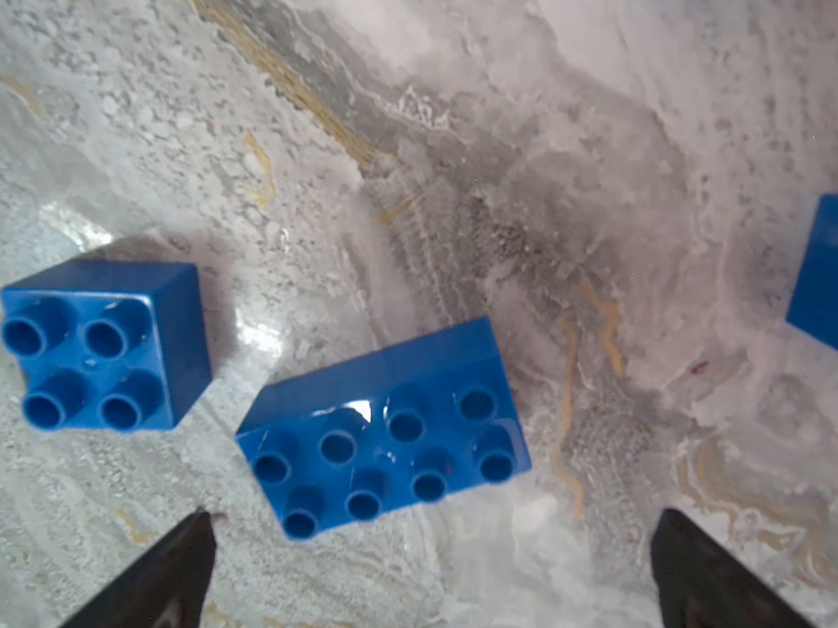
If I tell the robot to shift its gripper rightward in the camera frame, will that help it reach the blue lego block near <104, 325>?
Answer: no
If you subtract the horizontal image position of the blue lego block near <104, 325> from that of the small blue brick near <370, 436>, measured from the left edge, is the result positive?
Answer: yes
